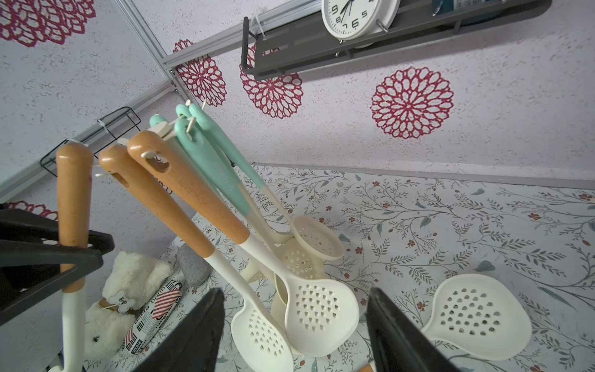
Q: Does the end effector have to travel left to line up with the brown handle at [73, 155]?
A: Yes
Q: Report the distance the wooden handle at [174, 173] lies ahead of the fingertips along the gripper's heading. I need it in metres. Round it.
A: The wooden handle at [174, 173]: 0.08 metres.
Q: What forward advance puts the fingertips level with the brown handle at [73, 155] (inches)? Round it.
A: 3 inches along the approach axis.
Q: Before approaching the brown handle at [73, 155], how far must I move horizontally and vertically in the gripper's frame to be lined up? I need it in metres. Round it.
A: Shift 0.16 metres to the left and 0.04 metres up.
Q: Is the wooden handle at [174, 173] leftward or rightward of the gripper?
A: Should be left.
